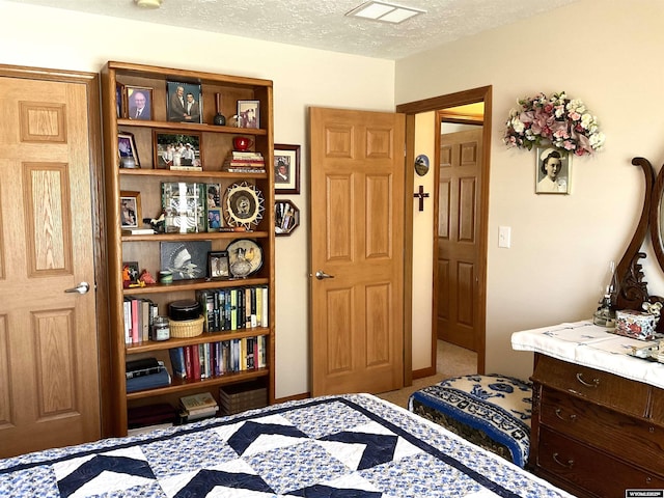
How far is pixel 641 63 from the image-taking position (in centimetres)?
260

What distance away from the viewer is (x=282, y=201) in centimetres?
379

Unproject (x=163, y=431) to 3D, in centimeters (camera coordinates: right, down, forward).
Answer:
(-58, 63, 190)

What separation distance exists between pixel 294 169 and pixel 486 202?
1314mm

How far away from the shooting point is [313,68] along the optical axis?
12.7 ft

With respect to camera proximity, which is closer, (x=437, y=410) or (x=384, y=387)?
(x=437, y=410)

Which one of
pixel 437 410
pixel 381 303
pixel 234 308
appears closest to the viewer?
pixel 437 410

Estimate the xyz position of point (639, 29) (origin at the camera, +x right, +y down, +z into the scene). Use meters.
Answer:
(1.45, -1.04, 2.60)

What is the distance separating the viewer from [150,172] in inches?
121

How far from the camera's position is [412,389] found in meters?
4.29

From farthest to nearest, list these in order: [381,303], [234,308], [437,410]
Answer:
[381,303], [234,308], [437,410]

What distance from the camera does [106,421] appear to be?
330 cm

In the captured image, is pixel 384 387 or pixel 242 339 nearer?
pixel 242 339

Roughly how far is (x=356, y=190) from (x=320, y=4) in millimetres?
1357

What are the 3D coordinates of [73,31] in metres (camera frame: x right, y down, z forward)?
(-1.45, -1.22, 3.09)

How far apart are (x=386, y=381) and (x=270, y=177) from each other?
1834 mm

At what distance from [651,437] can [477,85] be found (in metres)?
2.28

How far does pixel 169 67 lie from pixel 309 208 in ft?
4.19

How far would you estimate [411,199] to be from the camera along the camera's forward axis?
167 inches

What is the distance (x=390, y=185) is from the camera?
160 inches

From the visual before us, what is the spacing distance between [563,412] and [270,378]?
5.91ft

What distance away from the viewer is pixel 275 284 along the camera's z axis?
3725mm
